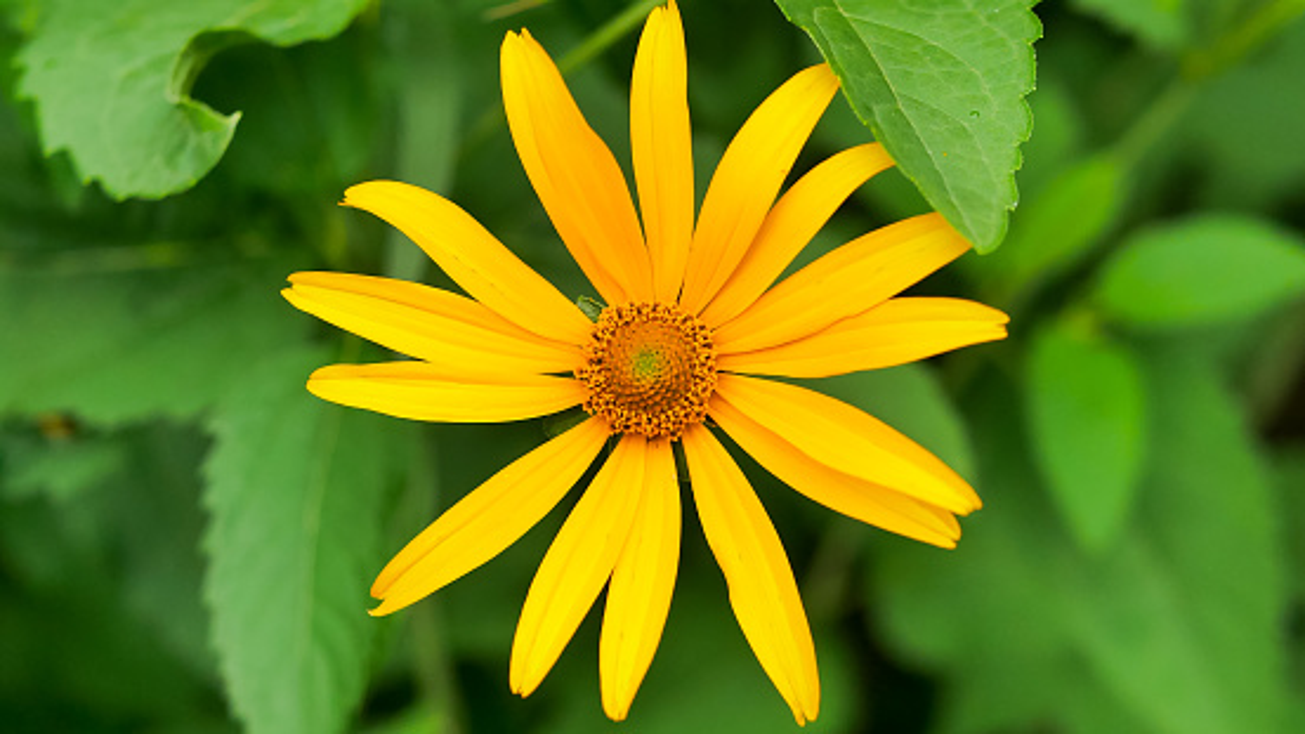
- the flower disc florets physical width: 13 millimetres
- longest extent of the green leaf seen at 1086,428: 25 millimetres
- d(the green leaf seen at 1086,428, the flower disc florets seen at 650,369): 60 millimetres
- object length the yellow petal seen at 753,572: 28 millimetres
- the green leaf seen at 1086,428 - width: 12 millimetres
